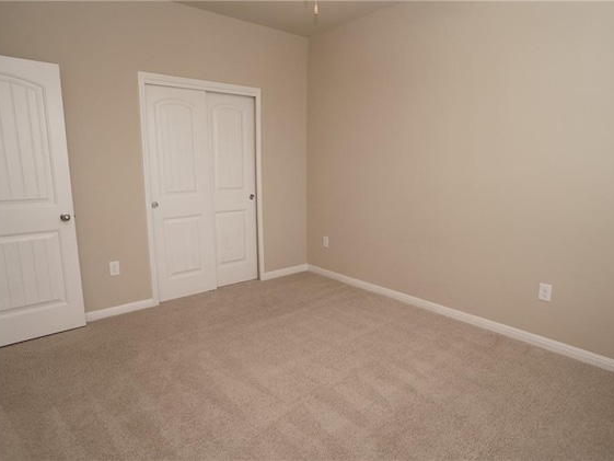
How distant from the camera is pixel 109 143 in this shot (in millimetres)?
3069

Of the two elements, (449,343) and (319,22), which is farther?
(319,22)

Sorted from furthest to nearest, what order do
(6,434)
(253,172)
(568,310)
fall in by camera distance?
(253,172)
(568,310)
(6,434)

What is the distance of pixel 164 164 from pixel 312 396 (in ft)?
7.85

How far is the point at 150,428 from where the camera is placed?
188 centimetres

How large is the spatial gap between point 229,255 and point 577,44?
11.0ft

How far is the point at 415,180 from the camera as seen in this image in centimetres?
326

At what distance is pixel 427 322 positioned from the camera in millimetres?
3041

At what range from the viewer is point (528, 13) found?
2.42 meters

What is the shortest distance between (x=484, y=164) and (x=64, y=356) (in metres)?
3.25

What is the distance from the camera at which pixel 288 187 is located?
4261 millimetres

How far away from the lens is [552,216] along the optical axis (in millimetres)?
2460

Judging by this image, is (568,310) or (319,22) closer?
(568,310)

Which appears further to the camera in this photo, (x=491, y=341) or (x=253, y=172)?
(x=253, y=172)

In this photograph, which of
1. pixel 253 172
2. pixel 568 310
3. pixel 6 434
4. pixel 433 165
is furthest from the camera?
pixel 253 172

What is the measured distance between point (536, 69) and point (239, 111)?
2615mm

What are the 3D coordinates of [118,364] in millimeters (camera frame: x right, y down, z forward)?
(-1215, 865, 2481)

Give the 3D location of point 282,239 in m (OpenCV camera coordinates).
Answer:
(-0.27, 0.10, 4.31)

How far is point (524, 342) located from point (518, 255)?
0.63m

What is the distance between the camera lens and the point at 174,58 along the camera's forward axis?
3279 millimetres

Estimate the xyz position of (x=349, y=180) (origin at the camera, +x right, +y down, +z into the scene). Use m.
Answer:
(0.45, -0.52, 3.88)

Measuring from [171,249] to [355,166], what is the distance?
1.95 metres

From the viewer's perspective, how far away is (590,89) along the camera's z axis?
222 cm
